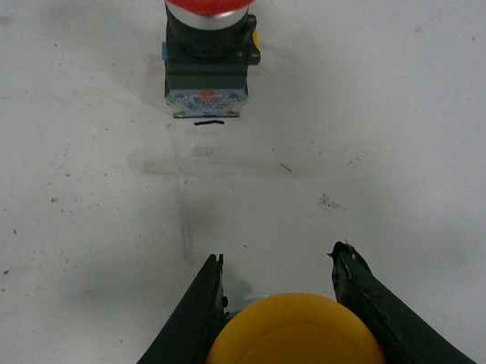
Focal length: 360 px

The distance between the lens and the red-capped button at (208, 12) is 11.1 centimeters.
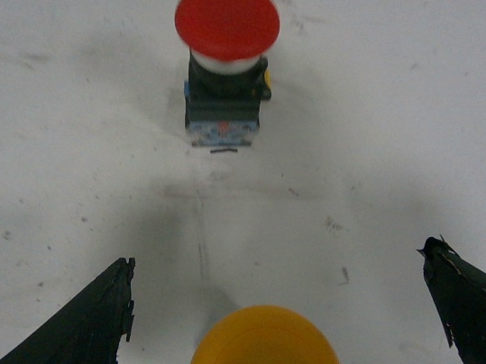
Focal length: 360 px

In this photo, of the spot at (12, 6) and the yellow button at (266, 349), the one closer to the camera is the yellow button at (266, 349).
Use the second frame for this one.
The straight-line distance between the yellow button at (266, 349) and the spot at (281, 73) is 17.1 centimeters.
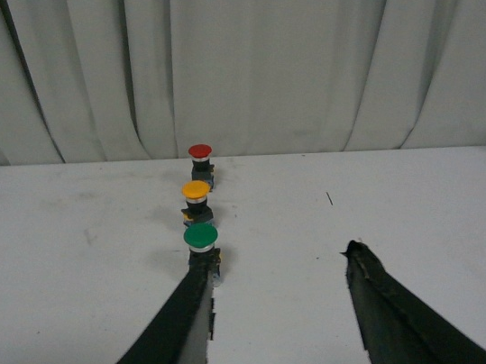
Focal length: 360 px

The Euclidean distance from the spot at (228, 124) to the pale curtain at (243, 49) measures 14.4 centimeters.
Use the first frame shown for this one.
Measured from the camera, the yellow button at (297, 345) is 6.9 centimeters away.
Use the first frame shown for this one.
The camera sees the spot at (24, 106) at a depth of 16.8 centimeters.
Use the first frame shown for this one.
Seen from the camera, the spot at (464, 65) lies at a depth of 20.4 centimeters.
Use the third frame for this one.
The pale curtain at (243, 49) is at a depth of 58.3 centimeters.
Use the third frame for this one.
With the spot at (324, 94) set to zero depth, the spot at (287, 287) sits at -21.1 centimeters.
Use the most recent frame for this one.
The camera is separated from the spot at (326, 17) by 56.7 centimeters.
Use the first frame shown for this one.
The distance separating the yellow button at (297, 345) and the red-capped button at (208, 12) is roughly 9.7 centimeters.
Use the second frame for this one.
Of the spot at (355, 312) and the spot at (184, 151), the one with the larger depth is the spot at (184, 151).
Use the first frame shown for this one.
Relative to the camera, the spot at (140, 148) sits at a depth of 16.8 centimeters.
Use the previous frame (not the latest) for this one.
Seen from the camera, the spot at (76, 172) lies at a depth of 18.4 centimeters.
